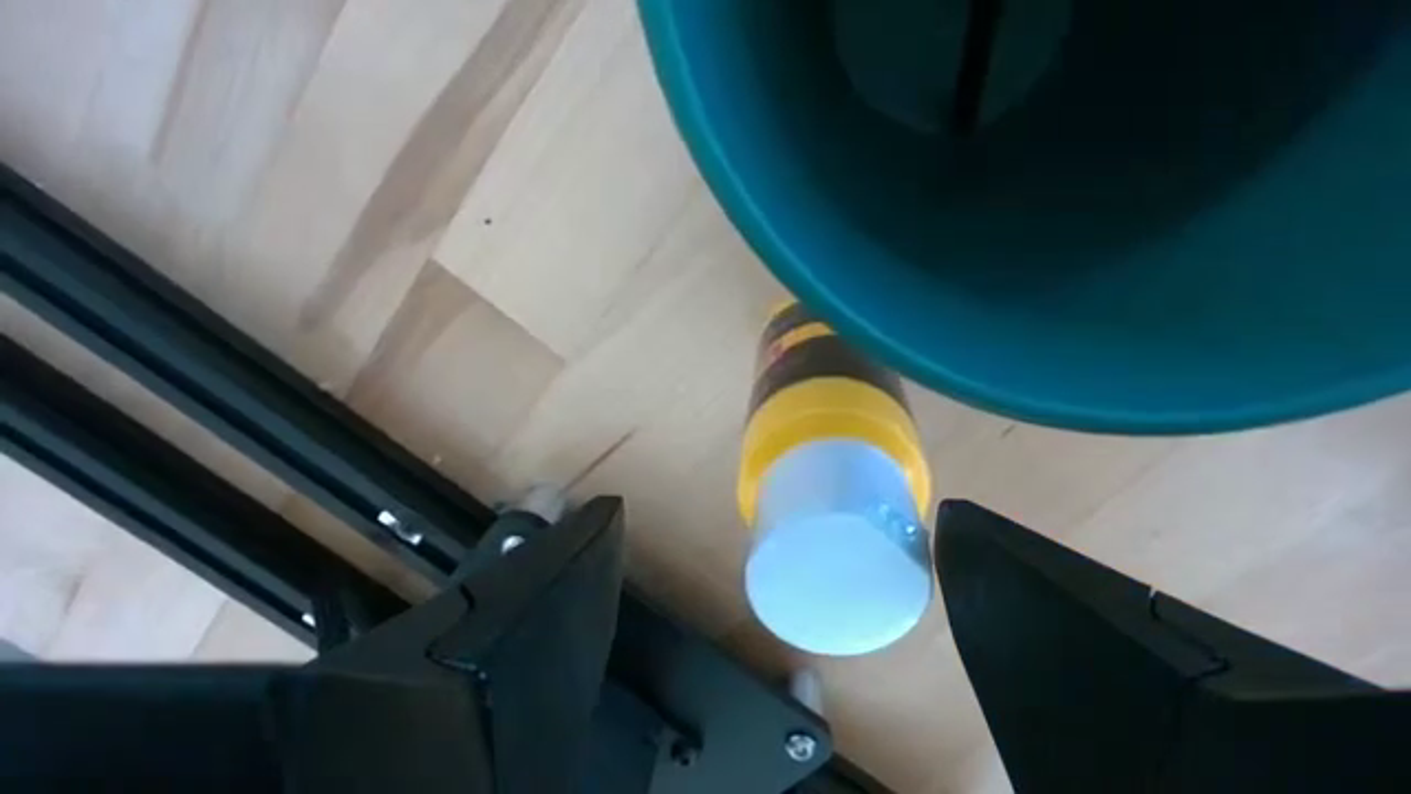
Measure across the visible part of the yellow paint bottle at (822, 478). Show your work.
Physical size ~ 3.2 cm
Opposite edges: (739, 480), (928, 476)
Size in the image = sqrt((928 - 739)**2 + (480 - 476)**2) = 189 px
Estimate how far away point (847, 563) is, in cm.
10.3
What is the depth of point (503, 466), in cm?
21.9
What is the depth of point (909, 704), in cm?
23.7
